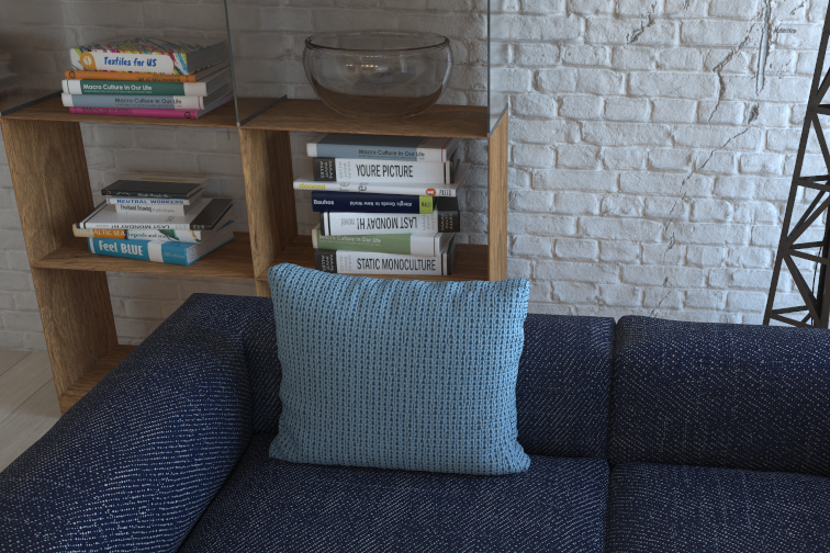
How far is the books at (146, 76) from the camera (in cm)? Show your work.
Edges: (64, 77), (228, 66)
Real span ≈ 45.5 cm
Span in pixels = √((228 - 64)² + (77 - 66)²) = 164 px
Focal length ≈ 960 px
Distance = focal length × real span / span in pixels = 960 × 45.5 / 164 = 266.3 cm
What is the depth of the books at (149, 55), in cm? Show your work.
Edges: (70, 52), (227, 58)
Real span ≈ 43.3 cm
Span in pixels = √((227 - 70)² + (58 - 52)²) = 157 px
Distance = focal length × real span / span in pixels = 960 × 43.3 / 157 = 264.8 cm
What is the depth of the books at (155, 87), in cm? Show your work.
Edges: (63, 91), (229, 78)
Real span ≈ 46.0 cm
Span in pixels = √((229 - 63)² + (91 - 78)²) = 167 px
Distance = focal length × real span / span in pixels = 960 × 46.0 / 167 = 264.4 cm
